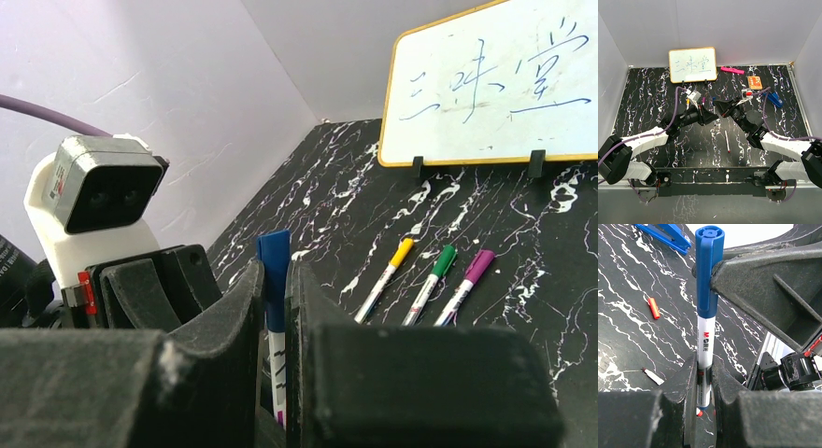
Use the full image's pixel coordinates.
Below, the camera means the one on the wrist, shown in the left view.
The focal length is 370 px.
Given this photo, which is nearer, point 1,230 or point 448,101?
point 448,101

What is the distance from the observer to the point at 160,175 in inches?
7.42

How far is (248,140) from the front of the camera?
0.811 meters

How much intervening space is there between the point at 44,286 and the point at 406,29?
60.0cm

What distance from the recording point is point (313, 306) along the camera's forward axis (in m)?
0.094

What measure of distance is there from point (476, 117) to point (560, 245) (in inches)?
7.59

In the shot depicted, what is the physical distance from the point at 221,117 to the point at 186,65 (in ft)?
0.386

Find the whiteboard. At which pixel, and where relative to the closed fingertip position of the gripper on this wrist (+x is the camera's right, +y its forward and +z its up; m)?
(486, 85), offset (0.243, 0.309, 0.195)

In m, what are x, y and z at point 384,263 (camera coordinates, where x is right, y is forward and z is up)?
(0.106, 0.460, -0.045)

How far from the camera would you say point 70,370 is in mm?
31

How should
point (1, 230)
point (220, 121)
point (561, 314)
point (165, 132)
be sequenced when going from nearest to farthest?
1. point (561, 314)
2. point (1, 230)
3. point (165, 132)
4. point (220, 121)

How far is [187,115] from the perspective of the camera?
724mm

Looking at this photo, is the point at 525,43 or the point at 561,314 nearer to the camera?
the point at 561,314

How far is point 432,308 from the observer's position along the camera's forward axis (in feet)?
1.249

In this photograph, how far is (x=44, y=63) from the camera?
578 mm

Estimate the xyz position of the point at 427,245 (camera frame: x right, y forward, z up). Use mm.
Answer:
(154, 442, -21)

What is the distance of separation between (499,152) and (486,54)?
0.134 m

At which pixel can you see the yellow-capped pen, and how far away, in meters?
[384, 280], 0.431 meters

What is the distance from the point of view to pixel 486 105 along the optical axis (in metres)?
0.454
